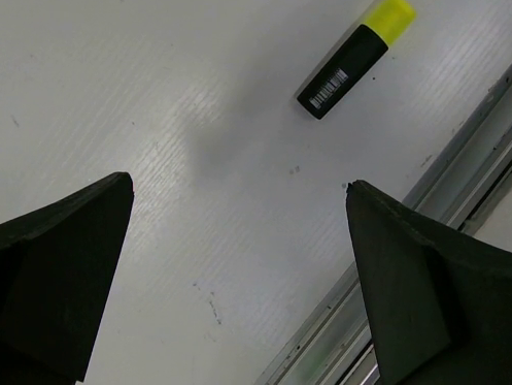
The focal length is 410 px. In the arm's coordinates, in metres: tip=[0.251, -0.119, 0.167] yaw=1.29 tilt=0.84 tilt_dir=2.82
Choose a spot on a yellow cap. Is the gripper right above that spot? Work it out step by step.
Yellow cap: pixel (391, 18)
Going straight down, the gripper lands at: (238, 154)
Offset right in the image: about 0.111 m
Offset up in the image: about 0.099 m
Image right, in the arm's axes = (cos(yaw), sin(yaw)) = (cos(1.29), sin(1.29)) = (0.277, 0.961)
Image up, in the arm's axes = (-sin(yaw), cos(yaw)) = (-0.961, 0.277)
Move = offset right * image right + offset up * image up = 0.111 * (0.277, 0.961) + 0.099 * (-0.961, 0.277) = (-0.064, 0.134) m
New position = tip + move = (0.251, -0.119) + (-0.064, 0.134) = (0.187, 0.015) m
Distance to move = sqrt((-0.064)^2 + 0.134^2) = 0.148 m
Lined up (within 0.02 m)? 0.148 >= 0.02, so no
